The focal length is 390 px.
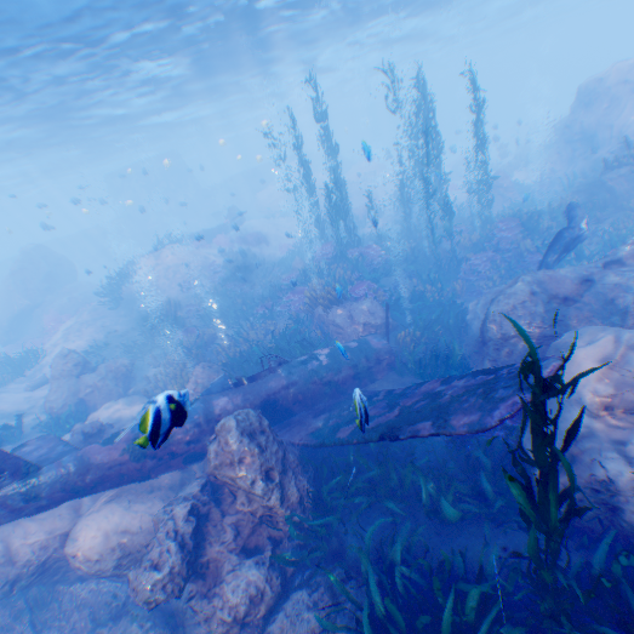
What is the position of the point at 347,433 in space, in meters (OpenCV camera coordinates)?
(0.56, 2.22, 7.17)

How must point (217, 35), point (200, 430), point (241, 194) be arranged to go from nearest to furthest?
point (200, 430), point (217, 35), point (241, 194)

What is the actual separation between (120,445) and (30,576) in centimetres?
376

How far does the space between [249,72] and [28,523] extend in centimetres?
3188

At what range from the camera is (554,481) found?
340 centimetres

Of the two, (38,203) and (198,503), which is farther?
(38,203)

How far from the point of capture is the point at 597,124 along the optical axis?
22834 millimetres

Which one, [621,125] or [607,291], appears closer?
[607,291]

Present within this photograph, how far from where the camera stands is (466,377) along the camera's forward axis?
6.85 meters

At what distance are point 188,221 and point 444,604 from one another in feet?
155

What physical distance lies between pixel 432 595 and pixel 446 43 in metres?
56.1

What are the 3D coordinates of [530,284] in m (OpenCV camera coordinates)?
(5.08, -0.74, 9.43)

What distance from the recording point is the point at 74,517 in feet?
27.5

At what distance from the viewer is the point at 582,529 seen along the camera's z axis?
5708mm

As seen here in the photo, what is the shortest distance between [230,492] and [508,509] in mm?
4993

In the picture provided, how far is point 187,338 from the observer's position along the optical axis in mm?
16763

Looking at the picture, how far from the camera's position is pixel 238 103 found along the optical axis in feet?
136

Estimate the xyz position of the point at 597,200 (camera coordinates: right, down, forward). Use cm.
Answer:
(1148, -469, 1652)

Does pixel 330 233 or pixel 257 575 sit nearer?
pixel 257 575

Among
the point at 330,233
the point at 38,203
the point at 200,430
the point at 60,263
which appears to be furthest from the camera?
the point at 38,203

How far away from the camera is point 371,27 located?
97.0ft

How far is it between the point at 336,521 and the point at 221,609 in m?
2.35

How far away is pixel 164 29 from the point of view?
18281 millimetres
